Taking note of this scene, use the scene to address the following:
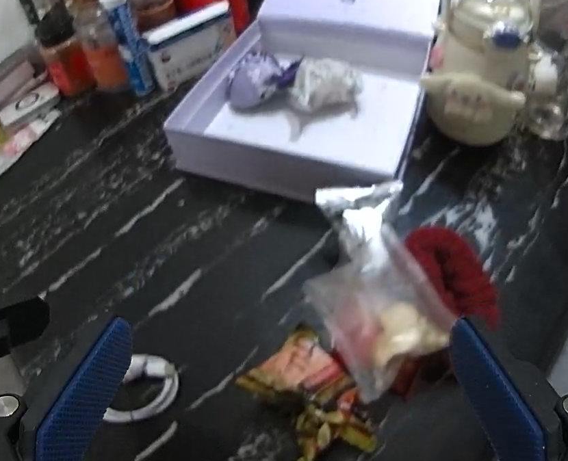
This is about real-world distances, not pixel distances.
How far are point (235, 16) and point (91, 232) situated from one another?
361 mm

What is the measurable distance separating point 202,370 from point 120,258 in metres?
0.136

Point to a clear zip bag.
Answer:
(384, 332)

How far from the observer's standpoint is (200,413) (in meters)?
0.286

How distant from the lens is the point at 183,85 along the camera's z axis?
512 millimetres

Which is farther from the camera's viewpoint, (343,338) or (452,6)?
(452,6)

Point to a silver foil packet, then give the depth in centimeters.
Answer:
(358, 208), 30.5 centimeters

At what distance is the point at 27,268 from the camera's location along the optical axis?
0.373 meters

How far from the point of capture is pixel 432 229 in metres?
0.295

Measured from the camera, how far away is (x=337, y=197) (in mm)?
319

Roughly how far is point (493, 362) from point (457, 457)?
21.5cm

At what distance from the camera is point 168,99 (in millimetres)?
500

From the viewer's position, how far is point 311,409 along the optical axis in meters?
0.225

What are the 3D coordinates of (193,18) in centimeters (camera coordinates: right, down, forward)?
(-11.4, -26.0, 46.5)

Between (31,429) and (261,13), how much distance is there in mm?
525

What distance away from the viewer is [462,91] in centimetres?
33.0

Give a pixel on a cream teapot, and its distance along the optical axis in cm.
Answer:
(477, 70), 31.9 cm

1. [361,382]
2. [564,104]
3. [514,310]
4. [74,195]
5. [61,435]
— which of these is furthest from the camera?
[74,195]

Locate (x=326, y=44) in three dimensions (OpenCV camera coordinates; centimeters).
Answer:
(5.2, -22.9, 48.3)

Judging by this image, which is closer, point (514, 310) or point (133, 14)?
point (514, 310)
